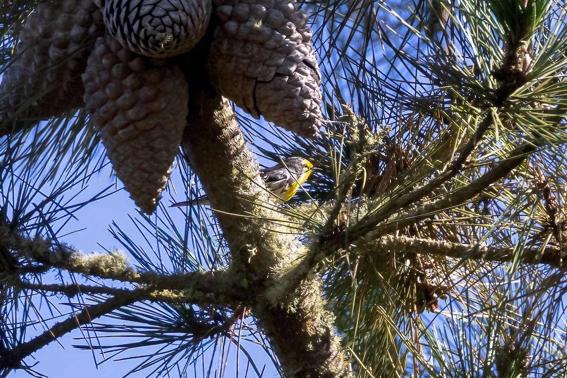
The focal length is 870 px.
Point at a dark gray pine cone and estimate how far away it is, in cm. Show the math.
Location: (137, 116)
Endpoints: (111, 36), (154, 209)
Size in pixels = √((154 − 111)² + (209 − 36)²) = 178 px
Actual size ≈ 13.3 cm
Distance = focal length × actual size ÷ size in pixels = 870 × 13.3 ÷ 178 = 65.0 cm
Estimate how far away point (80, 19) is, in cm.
66.2
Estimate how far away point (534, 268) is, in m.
0.727
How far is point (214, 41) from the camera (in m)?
0.660
